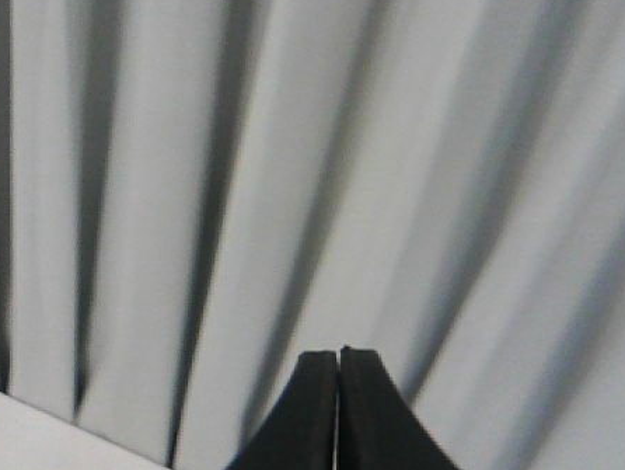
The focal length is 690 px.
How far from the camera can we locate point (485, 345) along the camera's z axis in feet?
1.790

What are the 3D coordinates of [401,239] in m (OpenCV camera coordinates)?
(0.069, 0.003, 0.535)

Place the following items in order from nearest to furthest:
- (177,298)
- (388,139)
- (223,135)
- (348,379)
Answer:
(348,379), (388,139), (223,135), (177,298)

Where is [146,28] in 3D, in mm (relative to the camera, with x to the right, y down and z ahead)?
(-126, -156, 530)

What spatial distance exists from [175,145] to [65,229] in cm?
16.0

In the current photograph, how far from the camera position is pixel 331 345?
0.601 m

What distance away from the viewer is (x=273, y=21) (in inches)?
19.86

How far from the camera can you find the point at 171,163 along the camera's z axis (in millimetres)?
583

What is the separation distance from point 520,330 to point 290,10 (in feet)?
0.997

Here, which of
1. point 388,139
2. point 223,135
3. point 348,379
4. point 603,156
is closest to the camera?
point 348,379

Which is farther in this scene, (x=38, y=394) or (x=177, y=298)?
(x=38, y=394)

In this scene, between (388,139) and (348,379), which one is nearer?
(348,379)

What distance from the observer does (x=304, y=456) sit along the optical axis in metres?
0.081

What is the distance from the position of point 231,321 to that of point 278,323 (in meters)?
0.046

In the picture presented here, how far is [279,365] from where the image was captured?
2.230 feet

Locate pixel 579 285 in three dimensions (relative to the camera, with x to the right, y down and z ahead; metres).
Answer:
(0.211, 0.040, 0.541)

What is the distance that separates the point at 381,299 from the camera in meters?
0.562

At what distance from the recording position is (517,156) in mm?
543

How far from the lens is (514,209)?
0.528 metres

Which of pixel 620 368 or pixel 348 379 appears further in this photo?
pixel 620 368

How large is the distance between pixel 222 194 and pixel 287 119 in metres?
0.124

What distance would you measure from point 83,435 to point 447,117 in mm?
552

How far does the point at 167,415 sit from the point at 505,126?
45.9 cm
